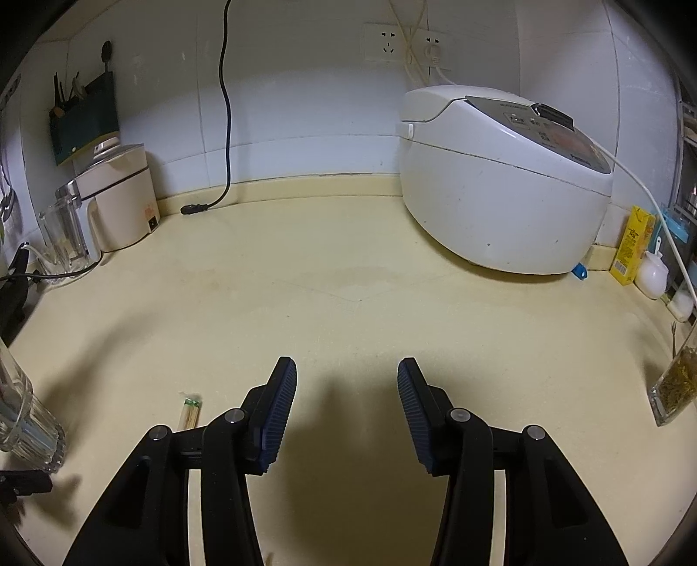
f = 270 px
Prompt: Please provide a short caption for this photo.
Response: Robot gripper above a kitchen counter

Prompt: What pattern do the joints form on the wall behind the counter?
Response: A grid of tile lines

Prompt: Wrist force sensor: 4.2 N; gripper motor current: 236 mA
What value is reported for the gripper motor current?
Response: The gripper motor current is reported as 236 mA.

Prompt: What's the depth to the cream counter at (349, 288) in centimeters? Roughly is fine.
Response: 27 centimetres.

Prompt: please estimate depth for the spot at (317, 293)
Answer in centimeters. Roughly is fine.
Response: 26 centimetres.

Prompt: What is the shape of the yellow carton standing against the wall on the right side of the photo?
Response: Rectangular and upright

